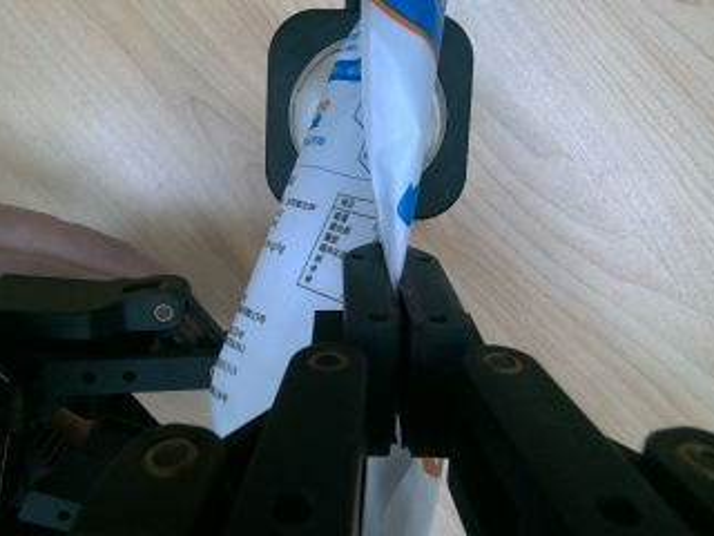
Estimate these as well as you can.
- Can you tell how far the black square holder located at x=451, y=123 is from the camera?
- 17.4 centimetres
- Can you tell how far the spot at pixel x=99, y=97 is from the camera?
- 25.5 centimetres
- Can you tell how far the spot at pixel x=507, y=387 is from the camera?
- 6.9 centimetres
- Can you tell how far the spot at pixel x=246, y=226 is from the camera?
- 26.2 centimetres
- Can you tell how far the spot at pixel x=97, y=103 is from the camera?
- 25.6 centimetres
